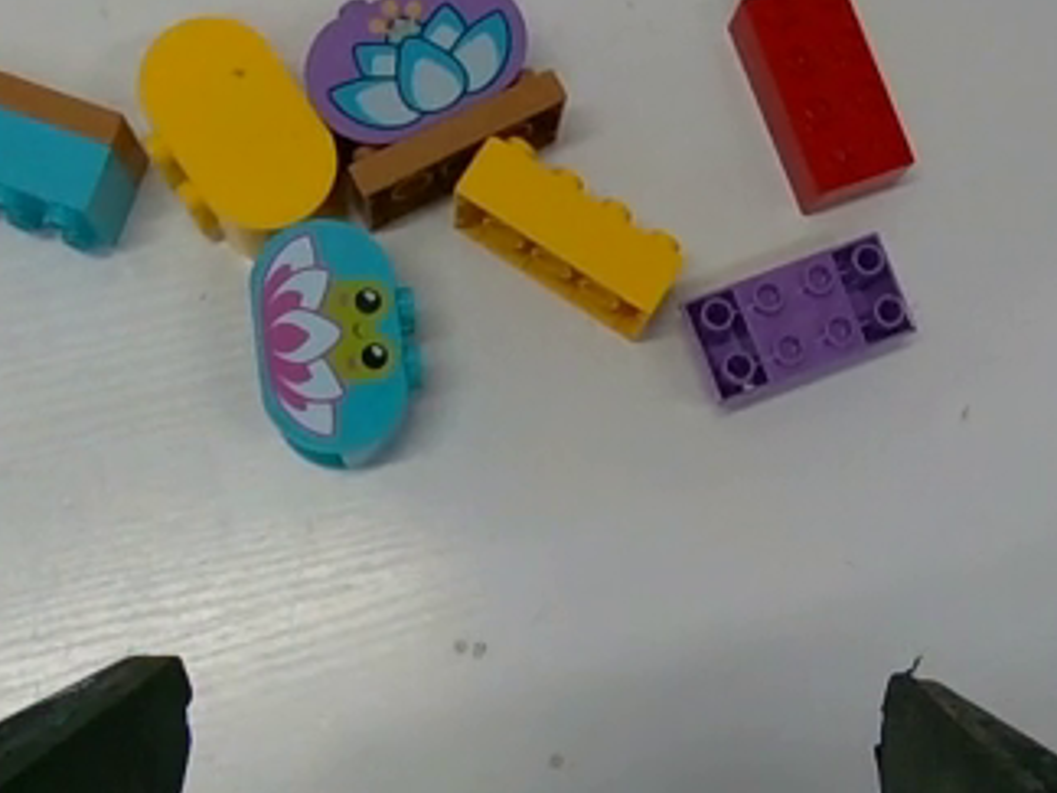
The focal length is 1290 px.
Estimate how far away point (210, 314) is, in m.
0.36
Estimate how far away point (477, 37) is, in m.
0.35
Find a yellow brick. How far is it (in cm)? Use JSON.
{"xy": [530, 213], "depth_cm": 34.6}
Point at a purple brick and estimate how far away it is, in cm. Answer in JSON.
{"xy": [797, 321], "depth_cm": 36.6}
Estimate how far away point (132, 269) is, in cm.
36.3
